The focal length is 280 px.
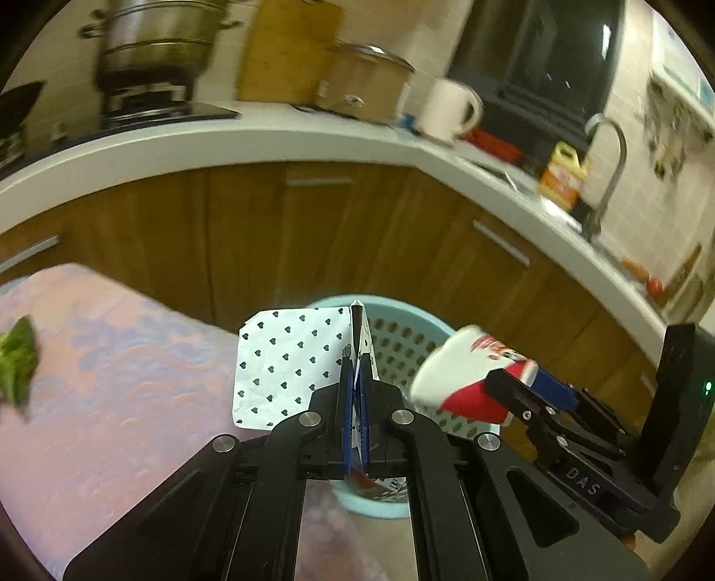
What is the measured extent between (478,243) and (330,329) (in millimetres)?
494

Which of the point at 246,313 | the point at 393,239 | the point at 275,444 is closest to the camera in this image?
the point at 275,444

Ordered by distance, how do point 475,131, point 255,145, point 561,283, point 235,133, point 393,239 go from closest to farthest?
1. point 235,133
2. point 255,145
3. point 561,283
4. point 393,239
5. point 475,131

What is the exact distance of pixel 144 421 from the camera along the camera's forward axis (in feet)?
0.405

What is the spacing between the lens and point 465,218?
0.538m

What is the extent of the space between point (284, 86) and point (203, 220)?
2.257 ft

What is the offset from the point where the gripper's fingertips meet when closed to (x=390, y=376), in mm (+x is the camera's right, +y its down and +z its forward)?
(55, 97, 303)

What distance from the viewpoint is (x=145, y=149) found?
0.691 feet

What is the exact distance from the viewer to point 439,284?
641mm

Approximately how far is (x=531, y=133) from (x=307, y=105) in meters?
0.858

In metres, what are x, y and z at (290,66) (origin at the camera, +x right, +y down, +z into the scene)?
(-0.222, -0.766, 0.656)

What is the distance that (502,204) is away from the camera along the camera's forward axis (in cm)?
45.6

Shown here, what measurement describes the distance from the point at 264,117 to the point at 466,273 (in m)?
0.521

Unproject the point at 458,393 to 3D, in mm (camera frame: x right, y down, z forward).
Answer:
(68, 65, 167)

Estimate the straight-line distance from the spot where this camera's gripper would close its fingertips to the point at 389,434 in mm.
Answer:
57

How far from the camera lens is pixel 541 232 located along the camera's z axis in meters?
0.415

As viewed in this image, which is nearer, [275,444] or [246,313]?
[275,444]

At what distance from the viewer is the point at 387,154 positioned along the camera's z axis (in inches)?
19.80

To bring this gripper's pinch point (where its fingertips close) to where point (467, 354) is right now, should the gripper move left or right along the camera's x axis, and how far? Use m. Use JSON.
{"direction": "right", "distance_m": 0.080}

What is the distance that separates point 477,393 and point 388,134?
0.610 meters

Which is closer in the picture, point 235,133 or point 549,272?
point 235,133

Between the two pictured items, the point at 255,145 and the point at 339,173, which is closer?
the point at 255,145

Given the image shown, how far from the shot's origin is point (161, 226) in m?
0.302

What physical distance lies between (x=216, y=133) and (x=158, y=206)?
0.121 m

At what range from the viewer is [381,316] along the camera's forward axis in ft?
1.232

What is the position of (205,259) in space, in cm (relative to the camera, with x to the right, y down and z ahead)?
(-24.7, -6.1, 39.7)

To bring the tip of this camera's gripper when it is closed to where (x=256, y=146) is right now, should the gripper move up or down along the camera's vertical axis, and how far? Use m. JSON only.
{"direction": "up", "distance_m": 0.242}
